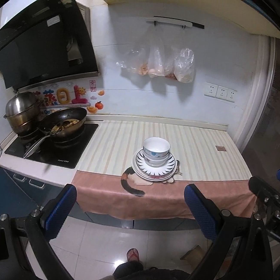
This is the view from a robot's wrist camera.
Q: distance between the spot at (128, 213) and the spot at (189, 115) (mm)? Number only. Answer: 711
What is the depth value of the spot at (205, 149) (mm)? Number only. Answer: 710
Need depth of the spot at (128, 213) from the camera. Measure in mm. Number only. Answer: 548
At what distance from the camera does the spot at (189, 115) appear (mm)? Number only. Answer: 859
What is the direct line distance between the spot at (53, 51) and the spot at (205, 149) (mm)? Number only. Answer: 959
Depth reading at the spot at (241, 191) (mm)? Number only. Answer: 478
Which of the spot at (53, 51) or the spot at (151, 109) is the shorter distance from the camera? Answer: spot at (53, 51)
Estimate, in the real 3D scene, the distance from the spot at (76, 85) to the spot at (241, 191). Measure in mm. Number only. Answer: 1144
